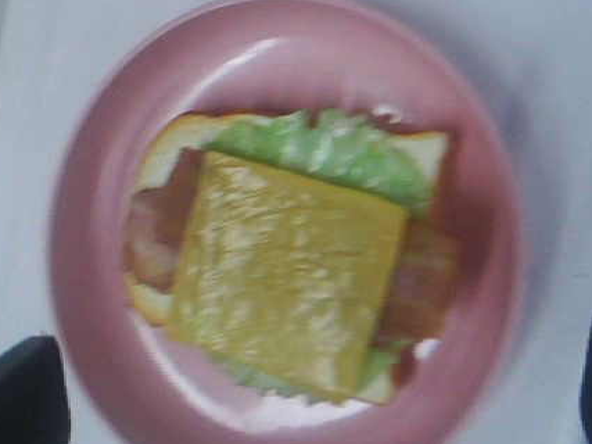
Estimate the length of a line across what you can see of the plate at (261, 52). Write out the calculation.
True span ≈ 19.4 cm
Opposite edges: (73, 144), (500, 357)
Apparent span = sqrt((500 - 73)^2 + (357 - 144)^2) = 477 px
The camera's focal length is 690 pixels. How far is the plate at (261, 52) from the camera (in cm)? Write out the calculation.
Distance = focal length * true span / apparent span = 690 * 19.4 / 477 = 28.1 cm
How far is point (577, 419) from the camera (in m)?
0.273
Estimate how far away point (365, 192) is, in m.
0.266
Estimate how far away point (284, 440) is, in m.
0.304
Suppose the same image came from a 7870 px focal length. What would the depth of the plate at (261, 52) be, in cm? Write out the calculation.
Distance = focal length * true span / apparent span = 7870 * 19.4 / 477 = 320.1 cm
